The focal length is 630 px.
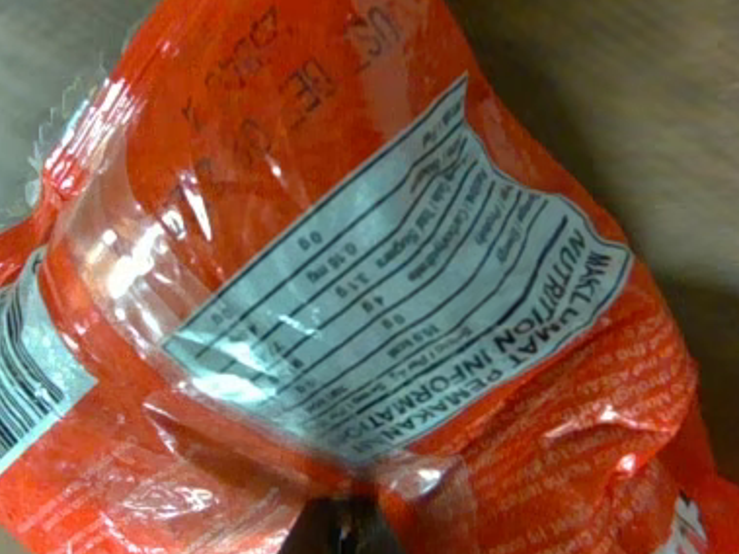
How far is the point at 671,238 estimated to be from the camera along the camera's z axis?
93 millimetres

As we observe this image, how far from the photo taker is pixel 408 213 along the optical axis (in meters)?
0.068

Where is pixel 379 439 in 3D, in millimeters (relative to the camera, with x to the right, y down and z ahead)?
(1, 20, 77)

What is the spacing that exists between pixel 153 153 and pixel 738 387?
92 millimetres

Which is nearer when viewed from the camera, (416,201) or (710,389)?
(416,201)

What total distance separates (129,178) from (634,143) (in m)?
0.066

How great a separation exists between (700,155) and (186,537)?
0.088m

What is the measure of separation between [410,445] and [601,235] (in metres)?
0.034

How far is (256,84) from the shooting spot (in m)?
0.066

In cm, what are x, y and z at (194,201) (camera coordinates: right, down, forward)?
(-1.9, -0.8, 6.8)

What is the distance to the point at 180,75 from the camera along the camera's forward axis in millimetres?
69

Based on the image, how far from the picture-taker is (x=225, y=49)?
6.7 cm

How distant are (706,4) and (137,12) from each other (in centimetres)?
7.5

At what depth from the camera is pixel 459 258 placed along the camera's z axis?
0.227 feet

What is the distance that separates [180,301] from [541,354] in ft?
0.137

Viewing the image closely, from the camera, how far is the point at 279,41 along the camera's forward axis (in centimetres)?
6.6

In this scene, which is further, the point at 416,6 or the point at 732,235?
the point at 732,235

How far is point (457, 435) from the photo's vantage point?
7.8cm

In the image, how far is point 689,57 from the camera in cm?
8.4

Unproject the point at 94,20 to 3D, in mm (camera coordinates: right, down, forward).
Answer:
(-39, -36, 88)
